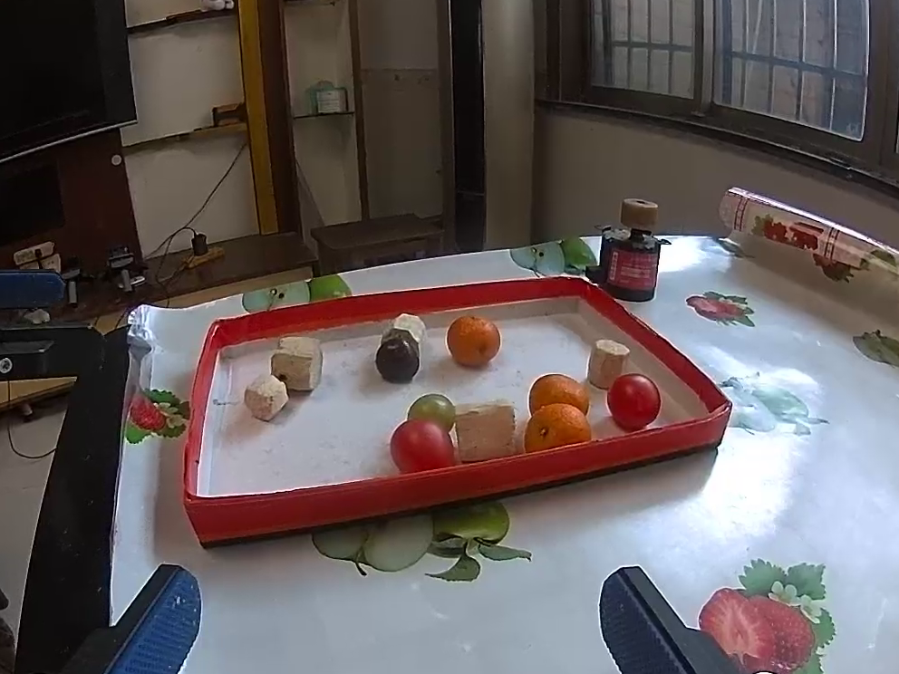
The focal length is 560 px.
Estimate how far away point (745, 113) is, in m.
1.276
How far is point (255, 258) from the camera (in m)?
1.933
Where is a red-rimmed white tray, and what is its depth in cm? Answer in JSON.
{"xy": [304, 471], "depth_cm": 29.5}
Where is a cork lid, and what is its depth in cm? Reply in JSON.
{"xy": [636, 213], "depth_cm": 43.6}
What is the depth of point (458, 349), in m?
0.369
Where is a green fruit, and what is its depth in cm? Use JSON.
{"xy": [394, 544], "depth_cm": 25.1}
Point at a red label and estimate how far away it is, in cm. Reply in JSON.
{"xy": [632, 270], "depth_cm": 46.0}
